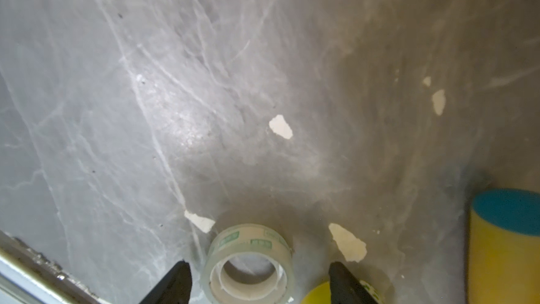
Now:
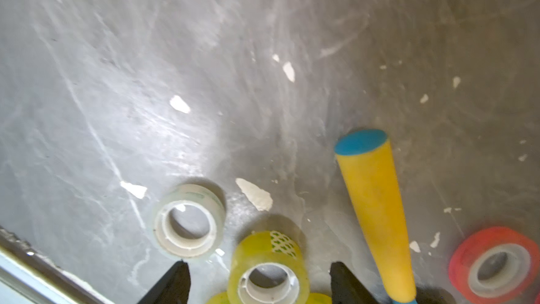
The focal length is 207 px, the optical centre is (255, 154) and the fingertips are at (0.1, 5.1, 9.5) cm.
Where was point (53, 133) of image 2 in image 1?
[104, 144]
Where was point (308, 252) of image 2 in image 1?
out of view
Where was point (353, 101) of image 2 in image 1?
[508, 150]
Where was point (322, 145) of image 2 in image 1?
[449, 197]
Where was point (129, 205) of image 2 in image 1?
[190, 238]
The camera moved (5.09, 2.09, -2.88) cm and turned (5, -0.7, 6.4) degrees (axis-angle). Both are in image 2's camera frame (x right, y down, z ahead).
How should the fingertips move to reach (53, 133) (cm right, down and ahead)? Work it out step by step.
In image 1: (104, 144)
Lens distortion: small
With the camera's turn undone = (104, 144) rotated by (-5, 0.7, -6.4) degrees = (108, 179)
Shift in x = 108 - 53 = 55 px
Pixels from centre = 108 - 255 = -147 px
Depth = (focal length · move right - pixels from centre · move ahead) / shift = (207 · 5.09 - (-147) · (-2.88)) / 55 = (1053.63 - 423.36) / 55 = 630.27 / 55 = 11.5 cm
Right of the camera = (x - centre x) · depth / focal length = (53 - 255) · 11.5 / 207 = -11.2 cm
Down from the camera = (y - centre y) · depth / focal length = (133 - 154) · 11.5 / 207 = -1.2 cm
From the fingertips = (right, down, depth) - fingertips = (-11.2, -1.2, 11.5) - (0.1, 5.1, 9.5) = (-11.3, -6.3, 2.0) cm
Would the fingertips close on that exact spot? no
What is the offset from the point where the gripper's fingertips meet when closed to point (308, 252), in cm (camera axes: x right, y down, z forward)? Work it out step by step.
In image 1: out of view, so can't triangulate
Depth ≈ 13.6 cm
Right of the camera ≈ 3.4 cm
Down from the camera ≈ 6.0 cm
From the fingertips = (right, down, depth) - fingertips = (3.4, 6.0, 13.6) - (0.1, 5.1, 9.5) = (3.3, 0.9, 4.1) cm
Would the fingertips close on that exact spot? no
